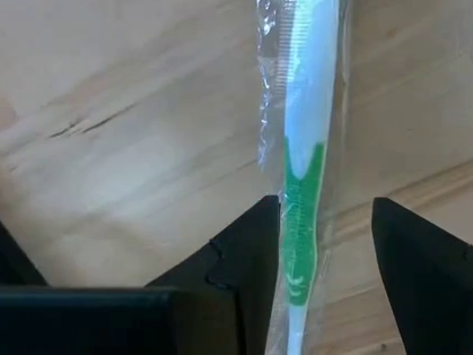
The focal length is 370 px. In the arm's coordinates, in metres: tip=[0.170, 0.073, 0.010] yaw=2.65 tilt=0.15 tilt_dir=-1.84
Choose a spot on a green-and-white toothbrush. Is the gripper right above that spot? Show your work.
Green-and-white toothbrush: pixel (306, 163)
Where the gripper would land: (322, 210)
Offset right in the image ~ -0.005 m
Offset up in the image ~ 0.016 m
Image right, in the arm's axes = (cos(yaw), sin(yaw)) = (cos(2.65), sin(2.65)) = (-0.882, 0.472)
Image up, in the arm's axes = (-sin(yaw), cos(yaw)) = (-0.472, -0.882)
Move = offset right * image right + offset up * image up = -0.005 * (-0.882, 0.472) + 0.016 * (-0.472, -0.882) = (-0.003, -0.016) m
New position = tip + move = (0.170, 0.073) + (-0.003, -0.016) = (0.167, 0.057) m
Distance to move = sqrt((-0.003)**2 + (-0.016)**2) = 0.016 m
Lined up (within 0.02 m)? 0.016 < 0.02, so yes
